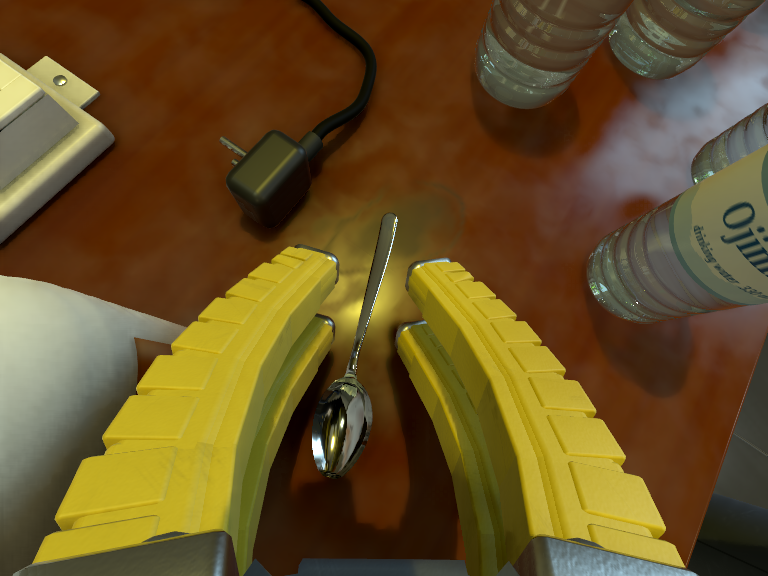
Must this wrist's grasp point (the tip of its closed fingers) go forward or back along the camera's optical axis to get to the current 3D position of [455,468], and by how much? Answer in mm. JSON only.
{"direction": "back", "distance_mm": 40}

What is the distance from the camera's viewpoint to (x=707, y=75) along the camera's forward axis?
26.2 centimetres

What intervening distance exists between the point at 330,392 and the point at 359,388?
15mm

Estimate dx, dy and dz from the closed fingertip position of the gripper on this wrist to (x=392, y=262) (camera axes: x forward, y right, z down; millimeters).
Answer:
(55, 11, -22)

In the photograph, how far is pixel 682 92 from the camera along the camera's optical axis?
0.837ft

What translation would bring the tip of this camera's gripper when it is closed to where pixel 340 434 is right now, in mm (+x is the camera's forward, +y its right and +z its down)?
(28, -15, 64)

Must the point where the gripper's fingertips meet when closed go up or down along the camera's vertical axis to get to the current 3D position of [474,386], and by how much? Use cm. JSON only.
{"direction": "down", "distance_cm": 1.9}

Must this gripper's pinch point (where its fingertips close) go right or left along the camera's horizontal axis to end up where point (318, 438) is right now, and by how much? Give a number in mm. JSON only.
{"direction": "left", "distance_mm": 25}

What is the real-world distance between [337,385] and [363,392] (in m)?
0.014

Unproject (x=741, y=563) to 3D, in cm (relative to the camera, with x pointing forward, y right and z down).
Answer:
(49.7, 49.9, 38.5)

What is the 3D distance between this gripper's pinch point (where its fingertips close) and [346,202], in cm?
8.5

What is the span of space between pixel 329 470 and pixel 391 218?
133mm

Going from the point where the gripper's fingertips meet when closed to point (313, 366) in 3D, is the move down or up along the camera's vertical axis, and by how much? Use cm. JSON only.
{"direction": "down", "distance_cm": 2.2}

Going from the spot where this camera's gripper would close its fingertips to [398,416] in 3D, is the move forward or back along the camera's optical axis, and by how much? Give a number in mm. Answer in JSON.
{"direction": "forward", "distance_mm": 34}

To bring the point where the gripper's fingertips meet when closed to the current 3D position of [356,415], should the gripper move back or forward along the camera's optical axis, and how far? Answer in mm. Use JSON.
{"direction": "forward", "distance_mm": 29}

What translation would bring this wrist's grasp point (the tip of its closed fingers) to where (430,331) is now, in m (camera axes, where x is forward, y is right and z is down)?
(0.002, 0.026, 0.011)

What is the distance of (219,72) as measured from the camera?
22.1 cm

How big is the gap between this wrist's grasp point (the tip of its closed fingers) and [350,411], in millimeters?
62

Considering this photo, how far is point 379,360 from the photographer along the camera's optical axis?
0.613 ft

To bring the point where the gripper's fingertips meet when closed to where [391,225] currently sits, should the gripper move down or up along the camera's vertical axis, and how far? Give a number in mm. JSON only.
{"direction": "up", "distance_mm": 43}
